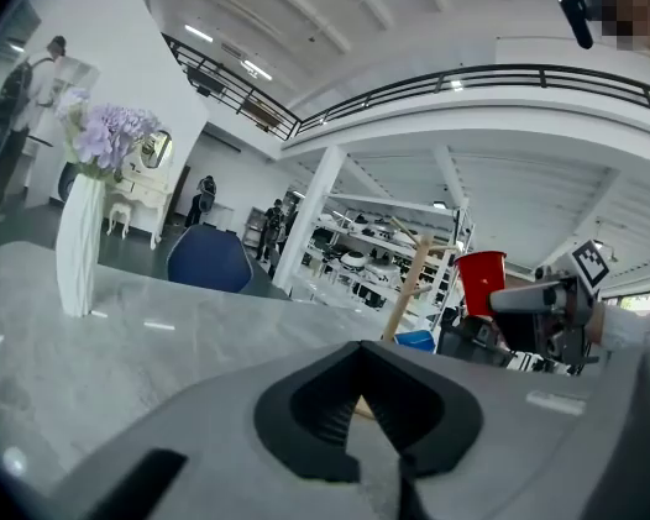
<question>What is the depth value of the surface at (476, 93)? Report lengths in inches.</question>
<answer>About 39 in</answer>
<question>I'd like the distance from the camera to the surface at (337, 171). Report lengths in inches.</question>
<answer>About 107 in</answer>
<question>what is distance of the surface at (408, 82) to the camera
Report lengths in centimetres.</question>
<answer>About 196 cm</answer>
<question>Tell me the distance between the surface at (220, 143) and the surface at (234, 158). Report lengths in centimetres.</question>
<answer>About 52 cm</answer>
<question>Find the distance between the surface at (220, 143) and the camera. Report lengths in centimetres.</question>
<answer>About 410 cm</answer>
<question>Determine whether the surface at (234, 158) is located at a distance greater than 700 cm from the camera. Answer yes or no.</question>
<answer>No</answer>
